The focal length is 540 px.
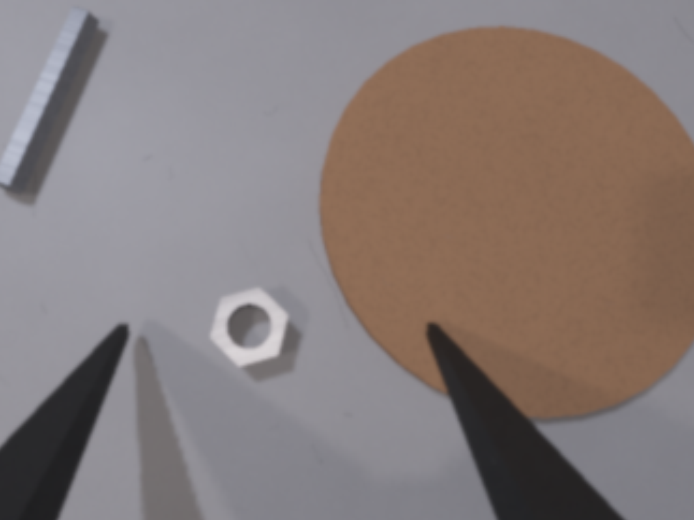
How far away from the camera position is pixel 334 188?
0.451 ft

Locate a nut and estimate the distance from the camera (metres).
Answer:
[241,301], 0.124 metres

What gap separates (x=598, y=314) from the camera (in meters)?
0.14

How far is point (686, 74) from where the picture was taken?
164mm

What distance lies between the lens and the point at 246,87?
0.469ft

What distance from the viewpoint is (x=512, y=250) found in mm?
142

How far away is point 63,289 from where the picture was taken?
0.13 meters

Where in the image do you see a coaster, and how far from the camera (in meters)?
(521,218), 0.144 meters

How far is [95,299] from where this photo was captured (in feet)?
0.42

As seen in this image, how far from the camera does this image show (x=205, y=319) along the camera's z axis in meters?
0.13
